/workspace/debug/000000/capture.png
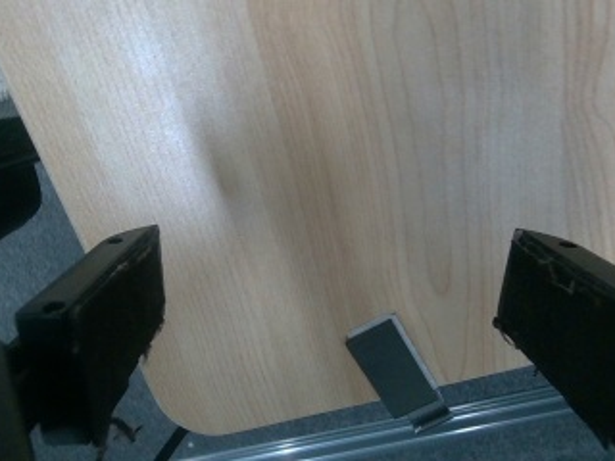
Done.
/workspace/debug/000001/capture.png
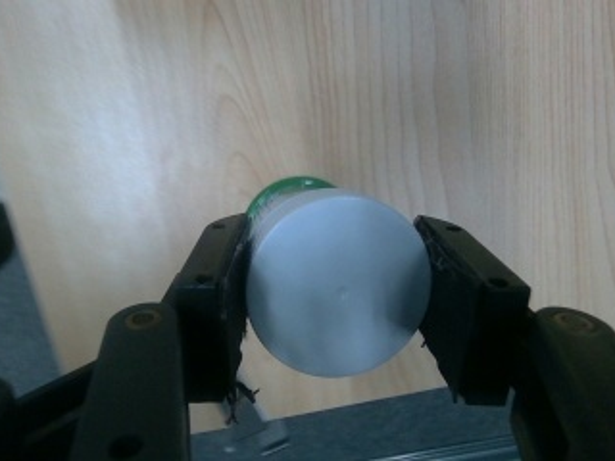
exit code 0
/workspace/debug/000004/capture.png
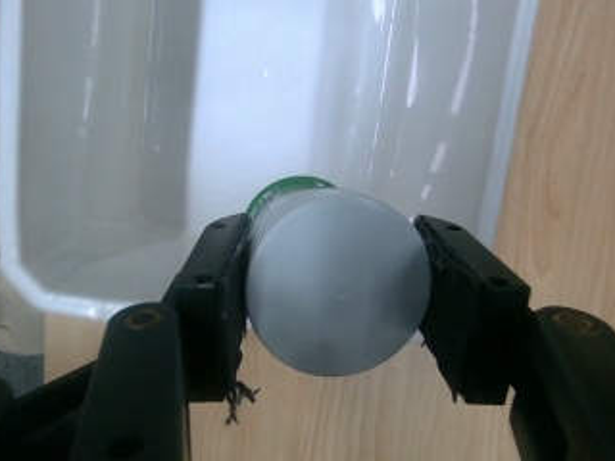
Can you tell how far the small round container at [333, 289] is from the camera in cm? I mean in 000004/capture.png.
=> Maybe 8.7 cm.
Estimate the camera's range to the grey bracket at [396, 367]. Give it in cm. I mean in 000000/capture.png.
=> Depth: 16.2 cm.
